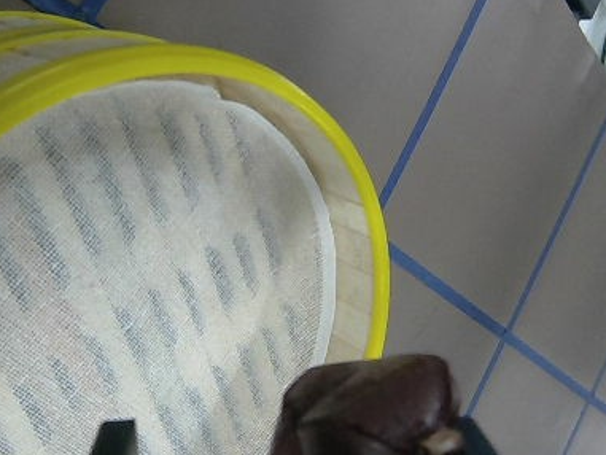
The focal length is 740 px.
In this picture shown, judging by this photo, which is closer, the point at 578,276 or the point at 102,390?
the point at 102,390

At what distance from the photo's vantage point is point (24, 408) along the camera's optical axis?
24.4 centimetres

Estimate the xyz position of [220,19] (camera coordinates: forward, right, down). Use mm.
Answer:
(358, -41, -103)

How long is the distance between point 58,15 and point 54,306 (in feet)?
0.433

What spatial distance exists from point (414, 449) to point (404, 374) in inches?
0.62

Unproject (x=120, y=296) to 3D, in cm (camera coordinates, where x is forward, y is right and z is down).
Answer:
(25.9, -6.5, 2.5)

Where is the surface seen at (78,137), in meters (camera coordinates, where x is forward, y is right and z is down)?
(0.224, -0.070, -0.028)

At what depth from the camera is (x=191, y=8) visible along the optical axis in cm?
34.5

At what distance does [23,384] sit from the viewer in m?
0.241

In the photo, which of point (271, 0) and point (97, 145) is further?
point (271, 0)

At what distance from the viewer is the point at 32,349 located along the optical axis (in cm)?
23.9

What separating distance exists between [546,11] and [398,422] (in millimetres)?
485

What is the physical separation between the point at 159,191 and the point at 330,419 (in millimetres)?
130

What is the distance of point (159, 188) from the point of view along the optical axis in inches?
10.08

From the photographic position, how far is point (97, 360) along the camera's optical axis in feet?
0.853

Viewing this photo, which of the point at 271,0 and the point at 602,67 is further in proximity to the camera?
the point at 602,67

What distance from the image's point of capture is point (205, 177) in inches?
10.55

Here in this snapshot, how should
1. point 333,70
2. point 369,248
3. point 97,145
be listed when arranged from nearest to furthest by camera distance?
point 97,145, point 369,248, point 333,70

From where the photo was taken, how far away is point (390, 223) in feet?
1.640

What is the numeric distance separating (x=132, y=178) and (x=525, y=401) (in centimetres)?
56.9

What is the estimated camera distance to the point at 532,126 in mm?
590

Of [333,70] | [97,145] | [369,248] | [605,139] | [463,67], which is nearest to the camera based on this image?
[97,145]

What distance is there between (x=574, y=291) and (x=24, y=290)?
60.7cm
